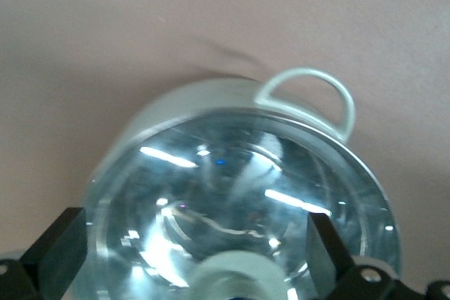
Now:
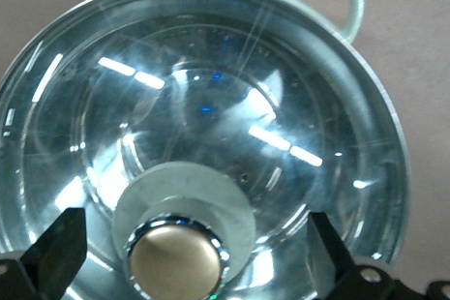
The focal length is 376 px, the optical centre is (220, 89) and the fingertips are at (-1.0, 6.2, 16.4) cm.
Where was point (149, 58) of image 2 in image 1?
[180, 145]
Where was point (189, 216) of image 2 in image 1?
[242, 299]
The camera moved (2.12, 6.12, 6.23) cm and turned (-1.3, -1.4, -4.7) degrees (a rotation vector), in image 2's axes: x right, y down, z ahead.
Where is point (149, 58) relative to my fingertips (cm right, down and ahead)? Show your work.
Match in image 1: (180, 145)
Lens distortion: small
Without the rotation = (180, 145) rotated by (1.3, 1.4, 4.7) degrees = (185, 133)
Shift in y = 133 - 58 = 75 px
Pixels from centre = 133 - 89 = 44 px
Depth = (focal length × move down - pixels from centre × move ahead) / shift = (376 × 6.12 - 44 × 6.23) / 75 = (2301.12 - 274.12) / 75 = 2027 / 75 = 27.0 cm
Right of the camera = (x - centre x) × depth / focal length = (149 - 220) × 27.0 / 376 = -5.1 cm
Down from the camera = (y - centre y) × depth / focal length = (58 - 89) × 27.0 / 376 = -2.2 cm
From the fingertips = (right, down, depth) - fingertips = (-5.1, -2.2, 27.0) - (-1.0, 6.2, 16.4) = (-4.1, -8.4, 10.6) cm
Is that point where the fingertips would close? no
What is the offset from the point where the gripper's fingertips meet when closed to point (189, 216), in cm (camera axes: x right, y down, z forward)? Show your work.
Match in image 1: (242, 299)
Lens distortion: small
Without the rotation = (242, 299) rotated by (1.3, 1.4, 4.7) degrees = (234, 290)
Shift in y = 290 - 216 = 74 px
Pixels from centre = 290 - 89 = 201 px
Depth = (focal length × move down - pixels from centre × move ahead) / shift = (376 × 6.12 - 201 × 6.23) / 74 = (2301.12 - 1252.23) / 74 = 1048.89 / 74 = 14.2 cm
Right of the camera = (x - centre x) × depth / focal length = (189 - 220) × 14.2 / 376 = -1.2 cm
Down from the camera = (y - centre y) × depth / focal length = (216 - 89) × 14.2 / 376 = 4.8 cm
From the fingertips = (right, down, depth) - fingertips = (-1.2, 4.8, 14.2) - (-1.0, 6.2, 16.4) = (-0.2, -1.4, -2.2) cm
Is that point where the fingertips would close? maybe
